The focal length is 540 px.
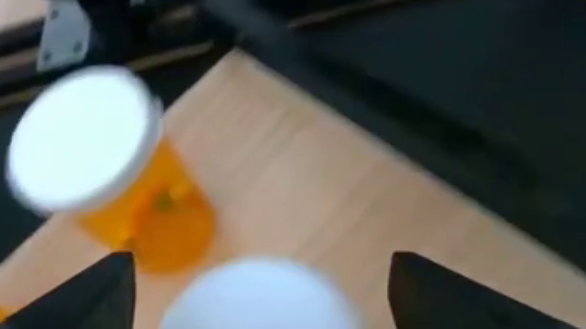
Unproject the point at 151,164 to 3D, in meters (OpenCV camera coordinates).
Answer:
(-0.040, 0.000, 0.149)

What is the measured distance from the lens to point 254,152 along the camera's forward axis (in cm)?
20.7

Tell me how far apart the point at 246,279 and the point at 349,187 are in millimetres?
85

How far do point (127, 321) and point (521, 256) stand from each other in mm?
120

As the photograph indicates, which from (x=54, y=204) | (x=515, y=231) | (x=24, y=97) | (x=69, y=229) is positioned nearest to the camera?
(x=54, y=204)

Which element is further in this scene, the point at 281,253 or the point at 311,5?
the point at 311,5

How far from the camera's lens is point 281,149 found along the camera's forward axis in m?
0.205

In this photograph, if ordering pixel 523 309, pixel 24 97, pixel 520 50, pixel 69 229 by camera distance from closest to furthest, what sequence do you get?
pixel 523 309
pixel 69 229
pixel 520 50
pixel 24 97

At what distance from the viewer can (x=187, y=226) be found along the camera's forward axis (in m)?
0.178

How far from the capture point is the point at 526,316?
0.079 meters

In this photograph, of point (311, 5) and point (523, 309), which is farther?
point (311, 5)

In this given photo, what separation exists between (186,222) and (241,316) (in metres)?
0.074

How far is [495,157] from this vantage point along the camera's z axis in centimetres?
15.0

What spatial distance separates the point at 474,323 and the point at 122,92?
0.359 feet

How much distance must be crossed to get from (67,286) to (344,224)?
0.114m

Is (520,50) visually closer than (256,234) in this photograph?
No

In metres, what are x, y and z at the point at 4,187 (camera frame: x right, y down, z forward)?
(-0.239, 0.019, 0.419)

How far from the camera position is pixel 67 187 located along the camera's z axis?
0.136 m

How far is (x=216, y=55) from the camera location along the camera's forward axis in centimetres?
43.3

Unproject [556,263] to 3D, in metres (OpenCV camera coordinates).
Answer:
(0.074, 0.028, 0.163)

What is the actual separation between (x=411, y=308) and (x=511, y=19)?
32.8 cm

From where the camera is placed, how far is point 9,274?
0.205 meters

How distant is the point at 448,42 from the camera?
391 mm
